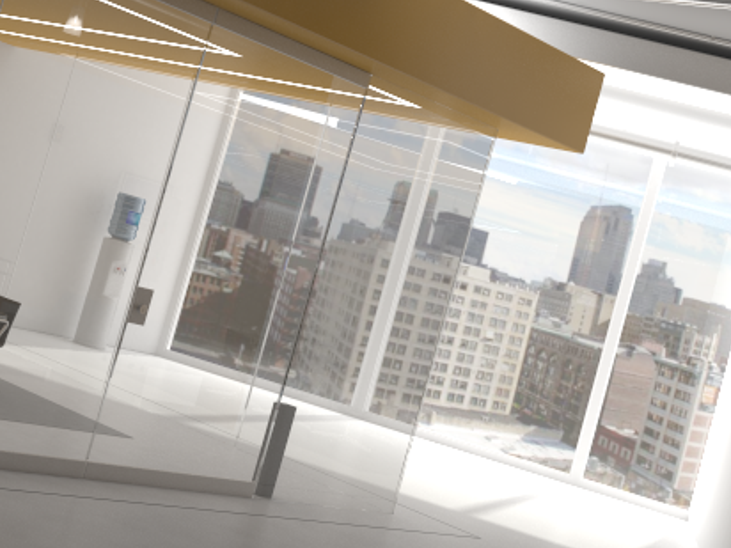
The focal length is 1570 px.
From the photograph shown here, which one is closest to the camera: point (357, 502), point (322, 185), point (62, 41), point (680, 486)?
point (62, 41)

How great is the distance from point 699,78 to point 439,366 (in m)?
7.93

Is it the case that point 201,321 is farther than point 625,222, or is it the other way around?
point 625,222

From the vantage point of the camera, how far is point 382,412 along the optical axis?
12.8 metres

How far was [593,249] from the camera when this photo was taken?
2044 cm

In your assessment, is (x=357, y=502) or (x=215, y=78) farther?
(x=357, y=502)

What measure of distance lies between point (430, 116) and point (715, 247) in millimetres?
8681

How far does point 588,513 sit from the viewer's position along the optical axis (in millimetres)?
17639

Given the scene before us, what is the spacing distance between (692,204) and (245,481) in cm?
1017

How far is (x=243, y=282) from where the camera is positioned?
11294 millimetres

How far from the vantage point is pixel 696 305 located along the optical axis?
20.2m

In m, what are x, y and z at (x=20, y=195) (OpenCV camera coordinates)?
(-2.13, -0.48, 9.61)

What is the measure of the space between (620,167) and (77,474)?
37.8 ft

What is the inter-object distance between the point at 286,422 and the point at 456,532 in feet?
6.83

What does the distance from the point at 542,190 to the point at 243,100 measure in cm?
1015

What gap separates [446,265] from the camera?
42.8ft

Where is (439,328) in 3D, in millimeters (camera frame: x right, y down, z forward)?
(597, 443, 13143)

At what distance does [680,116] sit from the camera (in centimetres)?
1796

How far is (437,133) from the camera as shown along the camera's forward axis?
1259cm

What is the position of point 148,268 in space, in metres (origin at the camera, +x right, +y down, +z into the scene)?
(-1.46, -0.03, 10.56)

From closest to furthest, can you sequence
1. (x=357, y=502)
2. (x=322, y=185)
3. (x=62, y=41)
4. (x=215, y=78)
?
(x=62, y=41), (x=215, y=78), (x=322, y=185), (x=357, y=502)

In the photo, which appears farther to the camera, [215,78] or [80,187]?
[215,78]

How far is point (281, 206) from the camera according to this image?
11.4 m
